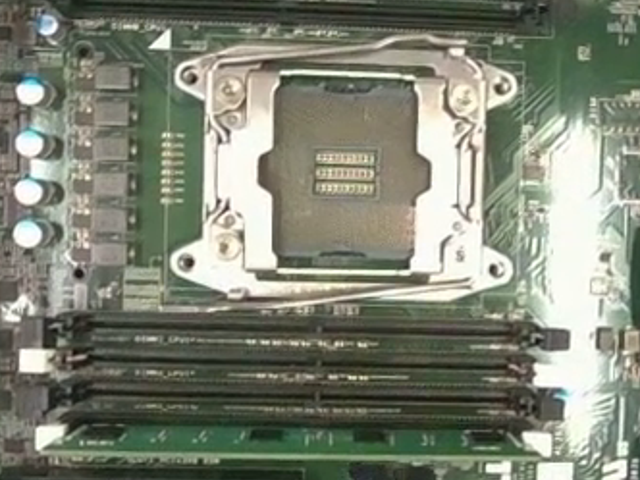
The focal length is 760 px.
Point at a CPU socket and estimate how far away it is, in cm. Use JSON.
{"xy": [346, 151], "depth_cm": 22.9}
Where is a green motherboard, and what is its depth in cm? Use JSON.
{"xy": [53, 396], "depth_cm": 21.3}
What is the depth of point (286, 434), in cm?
21.7
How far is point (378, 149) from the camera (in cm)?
22.9
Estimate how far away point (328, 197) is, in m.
0.229
